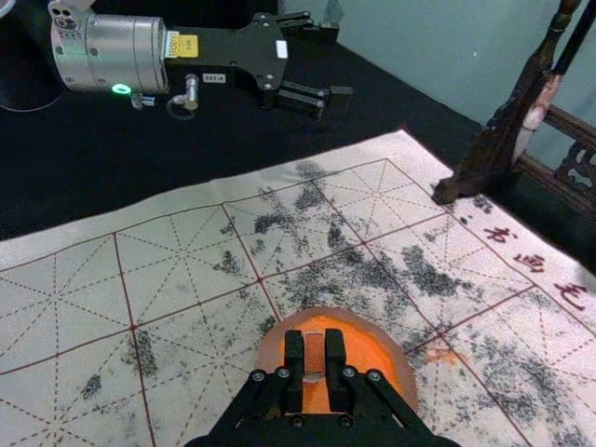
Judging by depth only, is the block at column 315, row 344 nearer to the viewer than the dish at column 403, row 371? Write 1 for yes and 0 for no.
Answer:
1
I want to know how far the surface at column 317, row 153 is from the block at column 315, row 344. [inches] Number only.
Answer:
11.6
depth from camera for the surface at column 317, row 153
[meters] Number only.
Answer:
0.423
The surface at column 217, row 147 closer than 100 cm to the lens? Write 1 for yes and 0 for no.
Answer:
1
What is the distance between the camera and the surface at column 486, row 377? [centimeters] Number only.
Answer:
23.7
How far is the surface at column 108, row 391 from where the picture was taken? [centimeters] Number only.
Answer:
22.9
